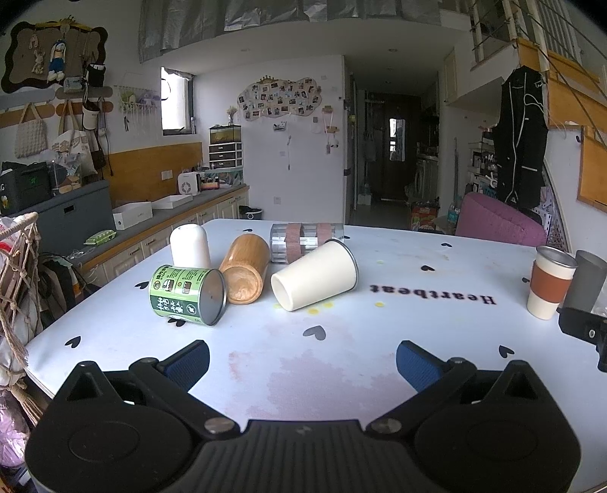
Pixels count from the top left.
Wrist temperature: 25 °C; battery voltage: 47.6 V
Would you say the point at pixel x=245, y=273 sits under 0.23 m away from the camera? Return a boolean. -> False
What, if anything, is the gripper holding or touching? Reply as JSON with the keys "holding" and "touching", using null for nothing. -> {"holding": null, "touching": null}
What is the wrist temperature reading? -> 25 °C
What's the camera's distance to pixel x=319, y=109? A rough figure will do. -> 2.4 m.
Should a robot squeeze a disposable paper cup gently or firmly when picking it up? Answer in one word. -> Gently
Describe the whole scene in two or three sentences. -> A black two-jawed gripper faces a white table decorated with dark hearts and printed lettering, with several cups and cylindrical containers on it. Behind the table is a home interior with a long counter, bags hanging on the left wall and a heart-shaped cluster of pictures on the far wall. A staircase rises on the right, near a purple seat.
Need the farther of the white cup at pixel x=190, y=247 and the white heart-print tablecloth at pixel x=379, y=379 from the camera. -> The white cup.
